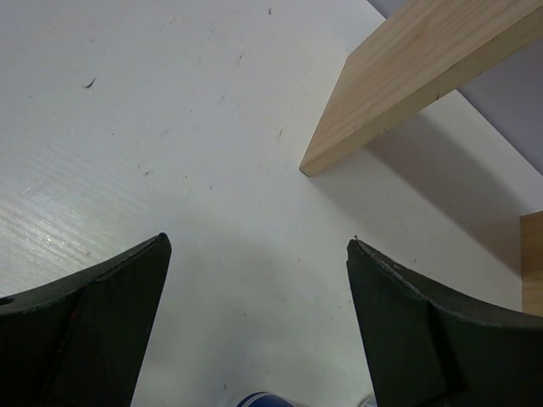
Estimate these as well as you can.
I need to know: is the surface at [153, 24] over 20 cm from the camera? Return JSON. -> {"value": true}
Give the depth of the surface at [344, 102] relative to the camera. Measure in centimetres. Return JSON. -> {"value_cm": 32.4}
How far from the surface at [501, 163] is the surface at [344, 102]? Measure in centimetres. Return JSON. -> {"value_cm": 38.2}
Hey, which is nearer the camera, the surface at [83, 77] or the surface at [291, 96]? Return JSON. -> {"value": "surface at [83, 77]"}
